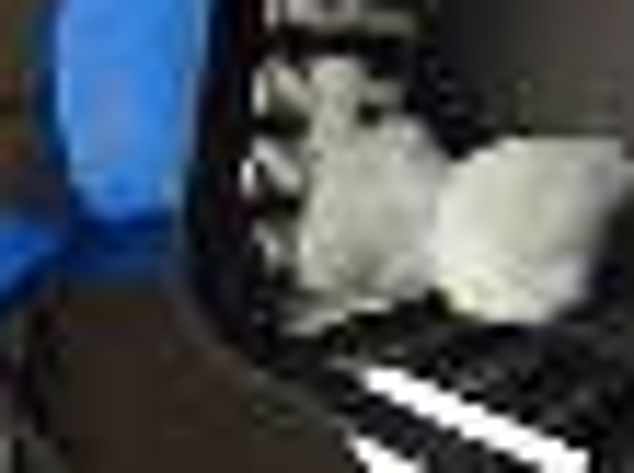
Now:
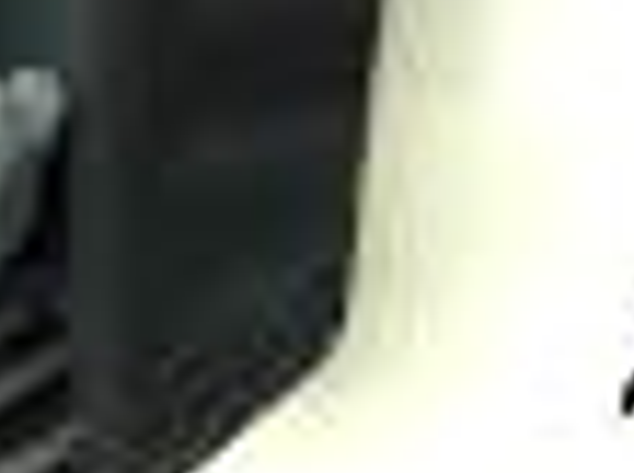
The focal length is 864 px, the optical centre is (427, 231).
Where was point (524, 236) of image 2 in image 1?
out of view
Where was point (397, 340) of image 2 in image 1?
out of view
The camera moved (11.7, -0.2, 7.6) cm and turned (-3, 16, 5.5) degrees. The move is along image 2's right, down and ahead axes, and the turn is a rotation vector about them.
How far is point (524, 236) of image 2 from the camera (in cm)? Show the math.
In image 1: out of view, so can't triangulate
Depth by eye ≈ 26.5 cm
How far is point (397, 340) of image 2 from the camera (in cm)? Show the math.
In image 1: out of view, so can't triangulate
Depth by eye ≈ 28.7 cm
